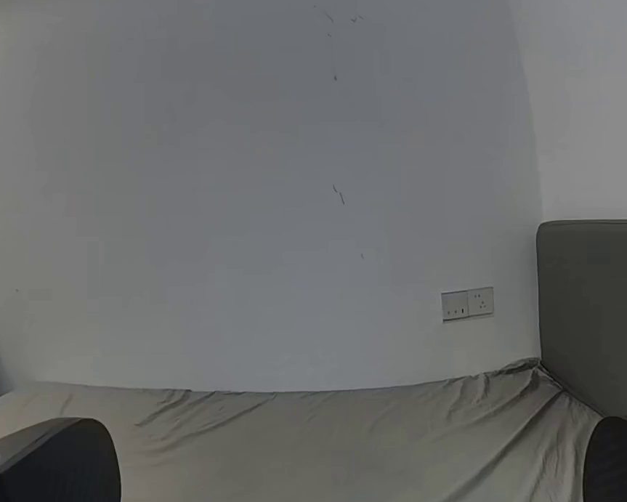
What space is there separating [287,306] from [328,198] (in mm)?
373

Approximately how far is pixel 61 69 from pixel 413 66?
132.9cm

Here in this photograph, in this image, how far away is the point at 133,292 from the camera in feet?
4.409

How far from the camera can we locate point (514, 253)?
129.0 centimetres

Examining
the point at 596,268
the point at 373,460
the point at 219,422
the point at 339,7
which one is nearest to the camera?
the point at 596,268

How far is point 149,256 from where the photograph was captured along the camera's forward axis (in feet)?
4.381

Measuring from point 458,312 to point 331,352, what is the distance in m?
0.440

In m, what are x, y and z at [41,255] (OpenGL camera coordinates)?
(-1.029, -0.034, -1.352)

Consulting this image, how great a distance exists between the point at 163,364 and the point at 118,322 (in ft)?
0.704

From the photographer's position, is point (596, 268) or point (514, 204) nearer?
point (596, 268)

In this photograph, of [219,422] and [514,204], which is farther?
[514,204]

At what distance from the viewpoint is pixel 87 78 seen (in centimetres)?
131.3

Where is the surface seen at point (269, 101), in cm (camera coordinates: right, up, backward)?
(-15.3, 48.9, -129.7)

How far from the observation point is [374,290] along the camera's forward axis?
1316mm

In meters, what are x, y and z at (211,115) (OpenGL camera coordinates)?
(-0.349, 0.447, -1.305)

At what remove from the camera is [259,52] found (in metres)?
1.289

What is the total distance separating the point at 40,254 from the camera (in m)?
1.352

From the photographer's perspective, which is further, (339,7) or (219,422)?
(339,7)

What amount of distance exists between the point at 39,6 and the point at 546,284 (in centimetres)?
213.8

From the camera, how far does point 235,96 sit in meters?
1.299

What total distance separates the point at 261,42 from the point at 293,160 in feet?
1.433

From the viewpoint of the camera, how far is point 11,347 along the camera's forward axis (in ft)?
4.529

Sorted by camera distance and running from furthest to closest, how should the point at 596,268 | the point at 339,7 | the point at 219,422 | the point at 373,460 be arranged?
the point at 339,7 → the point at 219,422 → the point at 373,460 → the point at 596,268
